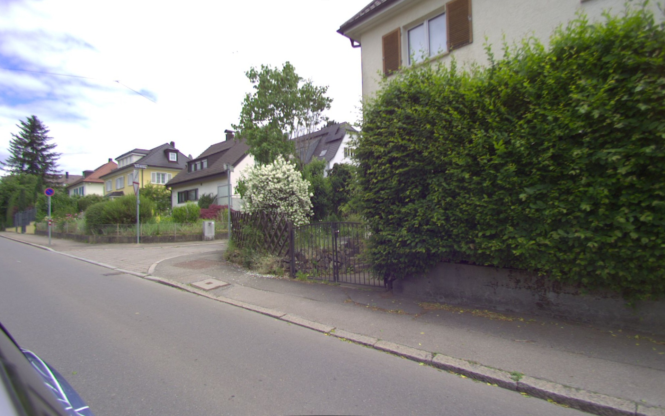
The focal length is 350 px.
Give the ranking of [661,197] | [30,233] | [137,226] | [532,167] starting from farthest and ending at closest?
[30,233]
[137,226]
[532,167]
[661,197]

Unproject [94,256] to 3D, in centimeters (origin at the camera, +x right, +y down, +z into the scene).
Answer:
(-1029, 212, 1527)

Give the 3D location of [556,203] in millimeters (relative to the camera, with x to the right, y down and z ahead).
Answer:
(2690, -38, 4061)

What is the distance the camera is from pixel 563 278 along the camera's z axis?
13.4ft

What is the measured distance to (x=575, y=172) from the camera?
3.89 m

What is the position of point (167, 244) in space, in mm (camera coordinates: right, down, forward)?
(-8574, 1947, 18521)

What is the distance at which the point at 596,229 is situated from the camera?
3814 millimetres

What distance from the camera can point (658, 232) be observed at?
11.5 ft

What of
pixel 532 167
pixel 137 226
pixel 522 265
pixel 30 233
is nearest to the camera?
pixel 532 167

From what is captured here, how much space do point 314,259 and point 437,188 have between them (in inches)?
167

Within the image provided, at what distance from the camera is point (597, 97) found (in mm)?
3698

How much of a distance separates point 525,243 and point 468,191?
0.93 meters

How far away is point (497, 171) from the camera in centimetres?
443

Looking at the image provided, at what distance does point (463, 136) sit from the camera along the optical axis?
15.7ft

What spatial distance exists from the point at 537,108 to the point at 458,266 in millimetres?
2267

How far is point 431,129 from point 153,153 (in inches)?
1883

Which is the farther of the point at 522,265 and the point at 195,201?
the point at 195,201

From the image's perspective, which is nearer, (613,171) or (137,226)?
(613,171)

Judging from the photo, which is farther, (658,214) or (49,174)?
(49,174)

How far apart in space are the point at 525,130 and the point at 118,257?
1527cm

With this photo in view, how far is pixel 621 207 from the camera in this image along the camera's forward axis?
3.63 metres

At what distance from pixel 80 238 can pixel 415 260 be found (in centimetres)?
2173

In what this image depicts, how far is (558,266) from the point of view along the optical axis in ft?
13.4
